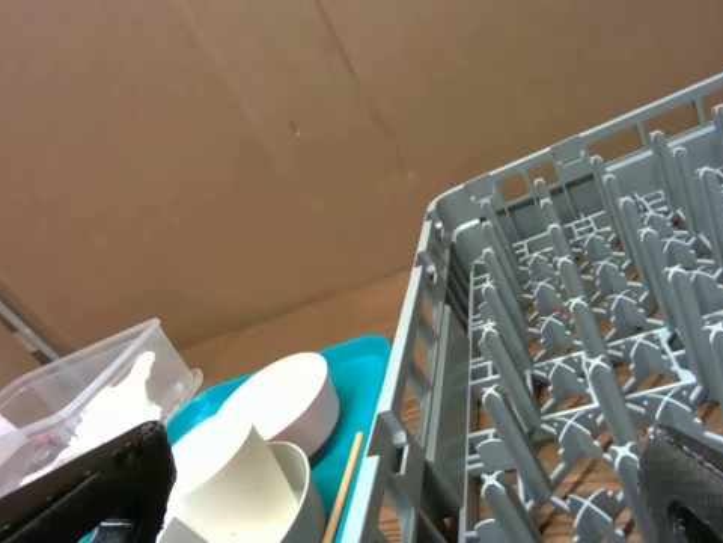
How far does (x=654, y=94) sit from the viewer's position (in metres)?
0.490

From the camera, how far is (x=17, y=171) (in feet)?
2.523

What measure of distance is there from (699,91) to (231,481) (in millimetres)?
484

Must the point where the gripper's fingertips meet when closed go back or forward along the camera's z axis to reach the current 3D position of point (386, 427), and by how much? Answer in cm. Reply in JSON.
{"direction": "forward", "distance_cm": 15.7}

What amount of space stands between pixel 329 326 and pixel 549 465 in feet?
1.285

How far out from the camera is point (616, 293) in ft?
1.224

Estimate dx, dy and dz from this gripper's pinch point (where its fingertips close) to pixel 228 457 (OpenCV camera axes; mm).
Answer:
(-92, 84, 225)

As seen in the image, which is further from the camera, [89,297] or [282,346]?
[89,297]

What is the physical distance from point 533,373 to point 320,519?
182 mm

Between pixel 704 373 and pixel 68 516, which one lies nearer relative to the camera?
pixel 68 516

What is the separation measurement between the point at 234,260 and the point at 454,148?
1.206 ft

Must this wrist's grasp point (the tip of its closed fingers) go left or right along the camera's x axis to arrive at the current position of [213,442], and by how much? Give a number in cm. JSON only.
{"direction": "left", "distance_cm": 11.1}

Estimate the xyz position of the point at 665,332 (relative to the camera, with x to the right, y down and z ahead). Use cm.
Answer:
(20.6, 4.1, 31.4)

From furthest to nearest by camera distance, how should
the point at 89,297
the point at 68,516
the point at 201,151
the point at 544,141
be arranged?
the point at 89,297
the point at 201,151
the point at 544,141
the point at 68,516

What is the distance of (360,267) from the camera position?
0.693 meters

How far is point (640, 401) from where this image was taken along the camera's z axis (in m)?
0.277

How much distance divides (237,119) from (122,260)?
33.4 centimetres

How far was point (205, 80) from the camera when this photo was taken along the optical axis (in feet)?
1.998

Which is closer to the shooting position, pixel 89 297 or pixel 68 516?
pixel 68 516

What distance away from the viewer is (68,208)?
78.2 cm

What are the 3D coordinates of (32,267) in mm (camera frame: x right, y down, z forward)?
(-556, -7, 876)

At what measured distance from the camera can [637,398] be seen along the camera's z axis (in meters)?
0.277

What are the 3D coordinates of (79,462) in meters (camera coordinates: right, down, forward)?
(-0.043, 0.029, 0.078)

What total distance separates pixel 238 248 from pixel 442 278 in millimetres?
395

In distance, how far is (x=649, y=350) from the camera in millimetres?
300

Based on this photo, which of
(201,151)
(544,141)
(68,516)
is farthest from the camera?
(201,151)

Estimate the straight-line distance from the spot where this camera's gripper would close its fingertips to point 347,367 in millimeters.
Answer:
433
